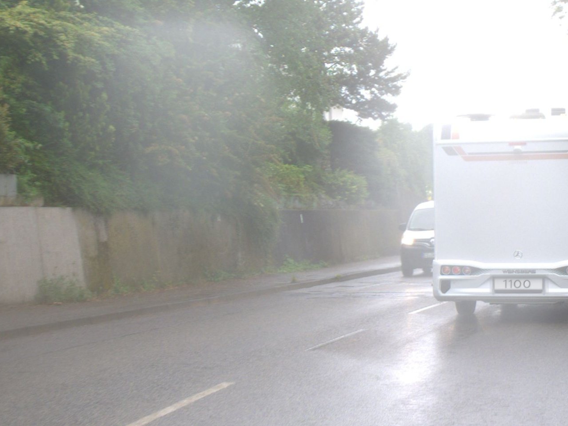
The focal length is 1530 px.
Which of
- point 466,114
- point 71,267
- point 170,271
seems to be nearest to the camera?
point 466,114

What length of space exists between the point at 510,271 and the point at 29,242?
26.4 ft

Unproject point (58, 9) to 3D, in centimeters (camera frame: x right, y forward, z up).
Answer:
(-381, 2580, 341)

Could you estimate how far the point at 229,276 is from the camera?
3178 cm

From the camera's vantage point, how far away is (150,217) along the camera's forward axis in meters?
28.3

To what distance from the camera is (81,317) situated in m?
19.8

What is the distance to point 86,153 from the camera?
25824 millimetres

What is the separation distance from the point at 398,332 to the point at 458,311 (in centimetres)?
120

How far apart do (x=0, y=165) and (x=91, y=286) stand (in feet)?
8.15

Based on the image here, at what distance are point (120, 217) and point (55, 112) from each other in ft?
7.95

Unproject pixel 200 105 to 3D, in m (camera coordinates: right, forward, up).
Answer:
(-1.61, 29.27, 2.04)

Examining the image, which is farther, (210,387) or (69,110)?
(69,110)

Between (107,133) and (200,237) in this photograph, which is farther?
(200,237)

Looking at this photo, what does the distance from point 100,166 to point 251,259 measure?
828 cm

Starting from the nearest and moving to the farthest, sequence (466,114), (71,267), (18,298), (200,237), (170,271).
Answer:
(466,114), (18,298), (71,267), (170,271), (200,237)

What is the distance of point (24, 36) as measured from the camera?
2588 centimetres

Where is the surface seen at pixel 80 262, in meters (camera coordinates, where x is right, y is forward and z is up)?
(-3.33, 25.00, -0.81)

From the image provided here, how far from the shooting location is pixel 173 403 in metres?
12.0

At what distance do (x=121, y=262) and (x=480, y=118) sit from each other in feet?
27.6

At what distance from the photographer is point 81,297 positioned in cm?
2443

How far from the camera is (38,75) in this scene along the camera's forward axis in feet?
84.3

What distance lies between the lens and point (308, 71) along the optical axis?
114 feet
